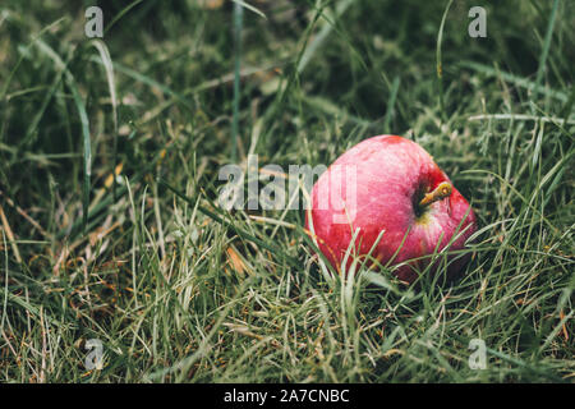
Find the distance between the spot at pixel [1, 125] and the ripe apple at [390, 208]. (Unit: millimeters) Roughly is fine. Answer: 225mm
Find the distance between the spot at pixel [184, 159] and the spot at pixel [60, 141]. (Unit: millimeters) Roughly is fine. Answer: 78mm
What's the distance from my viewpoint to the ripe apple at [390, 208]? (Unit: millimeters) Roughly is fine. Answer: 321mm
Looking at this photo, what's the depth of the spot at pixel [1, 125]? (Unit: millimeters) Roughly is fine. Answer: 403mm
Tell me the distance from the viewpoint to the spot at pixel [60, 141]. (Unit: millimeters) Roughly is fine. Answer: 414mm
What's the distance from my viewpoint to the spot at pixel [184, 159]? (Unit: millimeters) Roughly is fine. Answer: 391mm
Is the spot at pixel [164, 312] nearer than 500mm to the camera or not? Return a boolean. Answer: true
